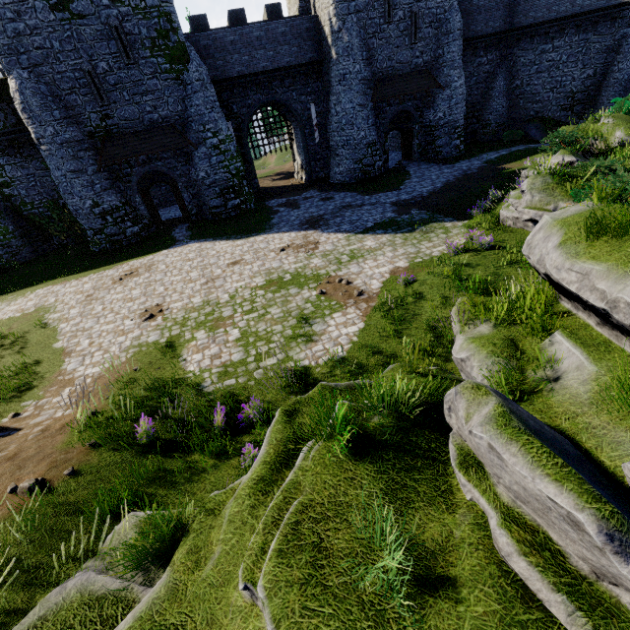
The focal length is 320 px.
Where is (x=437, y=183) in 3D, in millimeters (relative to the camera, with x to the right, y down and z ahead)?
(8468, -9080, 21766)

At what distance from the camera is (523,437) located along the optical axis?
3023 millimetres

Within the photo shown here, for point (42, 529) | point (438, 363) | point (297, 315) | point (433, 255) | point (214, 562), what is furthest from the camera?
point (433, 255)

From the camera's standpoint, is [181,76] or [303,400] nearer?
[303,400]

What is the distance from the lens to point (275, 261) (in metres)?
15.3

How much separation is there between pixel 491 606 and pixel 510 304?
6508mm

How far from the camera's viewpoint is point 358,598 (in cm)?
287

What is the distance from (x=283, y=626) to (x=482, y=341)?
19.3 ft

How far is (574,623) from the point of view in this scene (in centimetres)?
258

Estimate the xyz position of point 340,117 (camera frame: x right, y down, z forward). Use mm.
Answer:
(1913, -15038, 24000)

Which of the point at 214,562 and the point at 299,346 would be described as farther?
the point at 299,346

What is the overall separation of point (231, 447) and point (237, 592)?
3.93 metres

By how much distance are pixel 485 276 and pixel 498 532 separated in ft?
29.5

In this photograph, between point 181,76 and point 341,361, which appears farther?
point 181,76

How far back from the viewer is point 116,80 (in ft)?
61.9

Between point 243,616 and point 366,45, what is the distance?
1171 inches

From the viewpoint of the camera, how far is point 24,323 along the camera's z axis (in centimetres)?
1445

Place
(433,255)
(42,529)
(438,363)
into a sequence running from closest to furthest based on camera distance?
(42,529) < (438,363) < (433,255)

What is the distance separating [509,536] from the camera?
2.99 metres

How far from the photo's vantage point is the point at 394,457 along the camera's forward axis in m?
4.19

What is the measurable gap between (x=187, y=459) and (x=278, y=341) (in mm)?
4323

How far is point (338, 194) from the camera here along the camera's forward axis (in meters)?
23.9

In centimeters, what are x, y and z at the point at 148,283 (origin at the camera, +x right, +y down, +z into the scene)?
(-833, -160, 1573)
